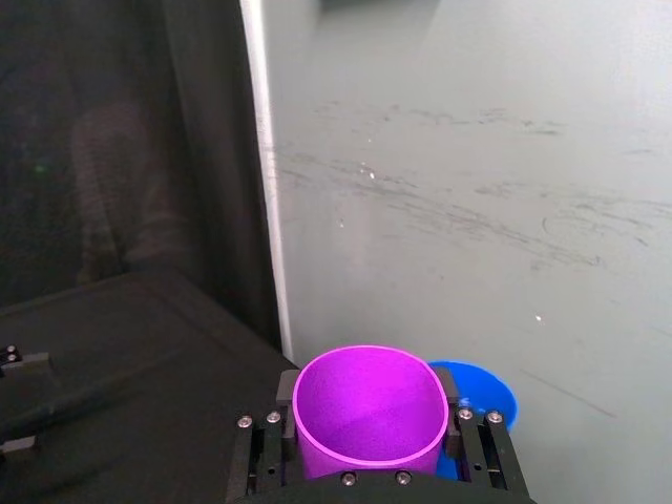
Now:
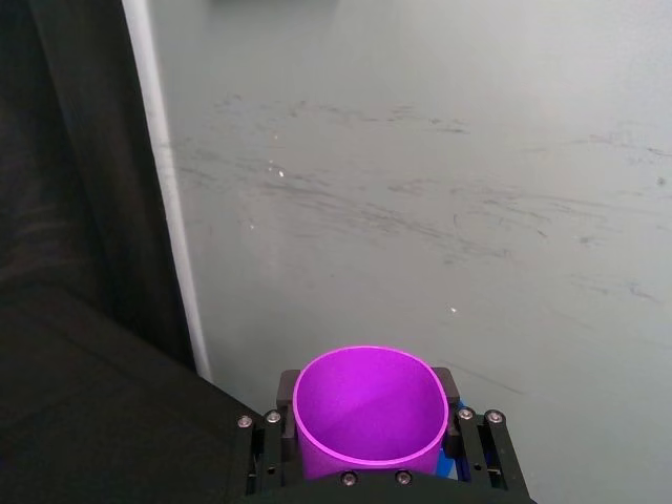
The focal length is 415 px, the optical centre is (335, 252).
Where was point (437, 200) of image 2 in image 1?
[526, 203]
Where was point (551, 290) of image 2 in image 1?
[651, 304]
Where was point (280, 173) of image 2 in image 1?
[371, 175]
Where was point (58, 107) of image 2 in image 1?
[184, 114]
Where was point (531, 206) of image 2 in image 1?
[630, 212]
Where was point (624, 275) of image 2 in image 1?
out of view
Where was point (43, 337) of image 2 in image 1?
[159, 309]
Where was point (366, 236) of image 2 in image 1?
[451, 238]
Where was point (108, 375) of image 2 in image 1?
[207, 345]
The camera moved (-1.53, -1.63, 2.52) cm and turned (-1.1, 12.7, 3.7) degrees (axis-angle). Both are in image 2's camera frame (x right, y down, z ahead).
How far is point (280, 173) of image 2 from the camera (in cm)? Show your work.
Same point in image 1: (371, 175)
Lens distortion: small
Without the rotation = (371, 175) rotated by (1.1, -12.7, -3.7) degrees = (273, 167)
Shift in x = 273 - 280 = -7 px, too small to triangulate
Estimated depth ≈ 69.3 cm
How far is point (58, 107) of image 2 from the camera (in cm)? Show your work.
Same point in image 1: (184, 114)
Lens distortion: small
Without the rotation = (184, 114) rotated by (1.1, -12.7, -3.7) degrees = (57, 102)
Shift in y = 102 - 107 = -5 px, too small to triangulate
Estimated depth ≈ 70.5 cm
